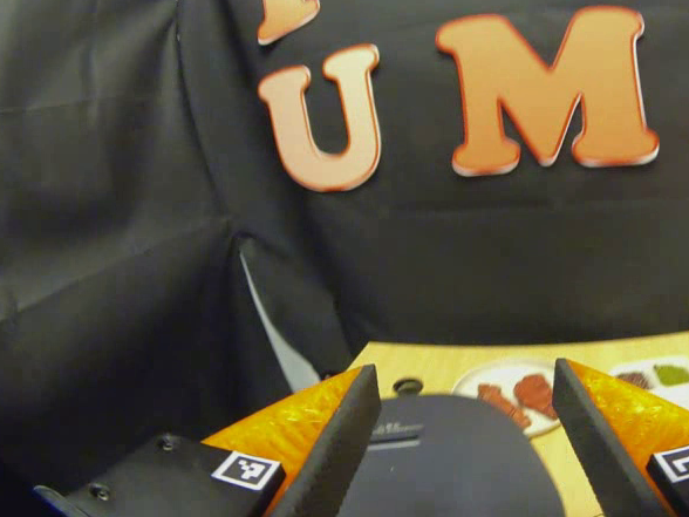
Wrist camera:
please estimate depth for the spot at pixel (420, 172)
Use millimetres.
663
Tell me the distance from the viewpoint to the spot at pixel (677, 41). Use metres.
0.300
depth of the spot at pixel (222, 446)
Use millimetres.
96
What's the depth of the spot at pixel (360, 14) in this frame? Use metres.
0.602
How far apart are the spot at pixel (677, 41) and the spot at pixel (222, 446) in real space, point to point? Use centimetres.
70.8
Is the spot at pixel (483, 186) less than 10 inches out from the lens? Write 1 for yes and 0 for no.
0
